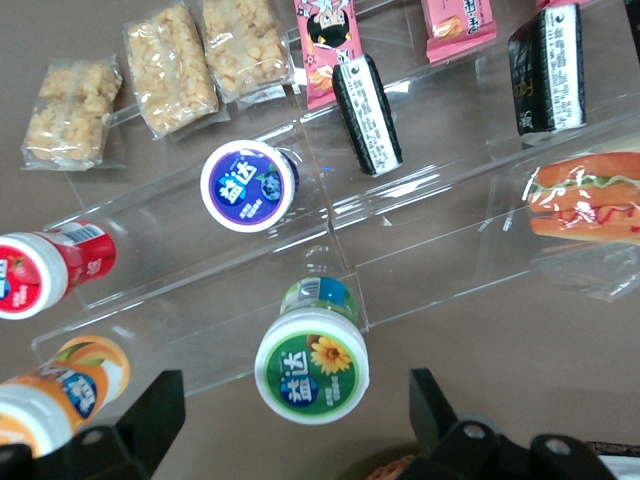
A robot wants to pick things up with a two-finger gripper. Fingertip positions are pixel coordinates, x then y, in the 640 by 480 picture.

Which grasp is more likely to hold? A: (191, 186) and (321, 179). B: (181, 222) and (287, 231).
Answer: A

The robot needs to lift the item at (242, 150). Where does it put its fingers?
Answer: [[243, 126], [268, 240]]

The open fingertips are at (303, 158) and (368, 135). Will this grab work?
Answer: No

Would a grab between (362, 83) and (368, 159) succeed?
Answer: No

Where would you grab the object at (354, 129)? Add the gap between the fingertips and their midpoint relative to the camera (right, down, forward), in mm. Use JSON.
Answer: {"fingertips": [[330, 136], [400, 108]], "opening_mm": 53, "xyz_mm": [29, -84, 275]}

